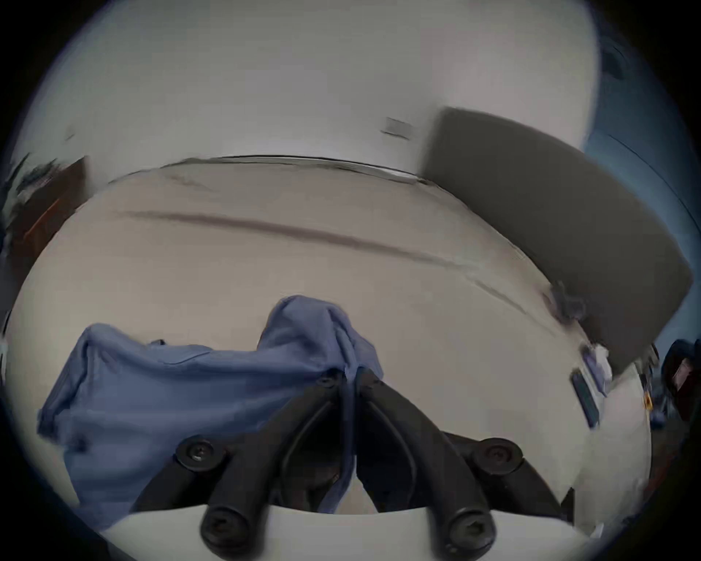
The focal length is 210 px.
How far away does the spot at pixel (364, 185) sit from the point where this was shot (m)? ~0.682 metres.
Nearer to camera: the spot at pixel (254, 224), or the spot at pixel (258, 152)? The spot at pixel (254, 224).
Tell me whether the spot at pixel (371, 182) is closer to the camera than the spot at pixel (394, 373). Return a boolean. False
